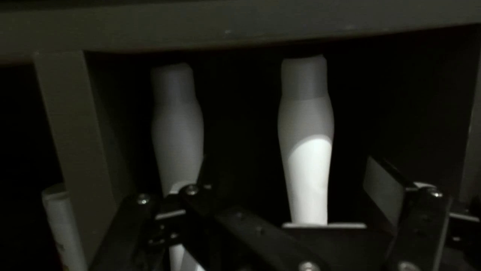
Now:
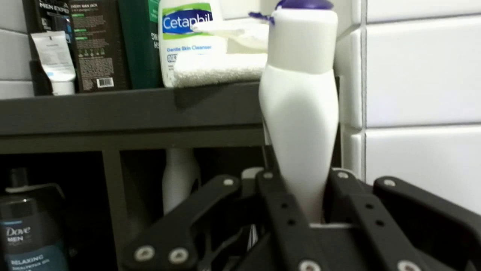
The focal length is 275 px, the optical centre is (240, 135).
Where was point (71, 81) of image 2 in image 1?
out of view
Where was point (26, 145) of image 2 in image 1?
out of view
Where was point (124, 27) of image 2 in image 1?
out of view
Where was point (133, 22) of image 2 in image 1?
out of view
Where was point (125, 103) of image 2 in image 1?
out of view
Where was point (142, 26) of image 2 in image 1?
out of view
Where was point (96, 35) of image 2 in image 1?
out of view
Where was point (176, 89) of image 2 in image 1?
out of view
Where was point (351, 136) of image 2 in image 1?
out of view
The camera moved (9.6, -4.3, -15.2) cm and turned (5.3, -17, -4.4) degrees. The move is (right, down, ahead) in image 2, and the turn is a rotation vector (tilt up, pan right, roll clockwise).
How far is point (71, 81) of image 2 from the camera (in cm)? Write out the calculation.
Same point in image 1: out of view, so can't triangulate
Depth ~ 41.3 cm
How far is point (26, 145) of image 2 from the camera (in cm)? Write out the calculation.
Same point in image 1: out of view, so can't triangulate
Depth ~ 29.0 cm
